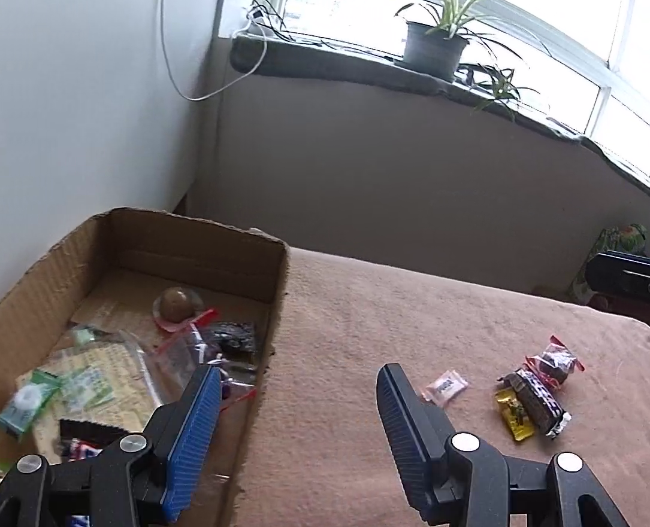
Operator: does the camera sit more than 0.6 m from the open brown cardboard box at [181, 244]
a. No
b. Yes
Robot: a
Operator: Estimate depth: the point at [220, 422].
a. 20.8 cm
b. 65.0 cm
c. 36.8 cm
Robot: a
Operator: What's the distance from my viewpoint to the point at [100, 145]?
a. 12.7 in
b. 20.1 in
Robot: a
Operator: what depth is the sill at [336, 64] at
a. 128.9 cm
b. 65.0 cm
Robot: b
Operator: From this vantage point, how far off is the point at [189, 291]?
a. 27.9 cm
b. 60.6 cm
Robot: a
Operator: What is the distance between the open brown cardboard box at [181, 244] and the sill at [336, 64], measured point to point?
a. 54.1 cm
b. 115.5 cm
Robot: a
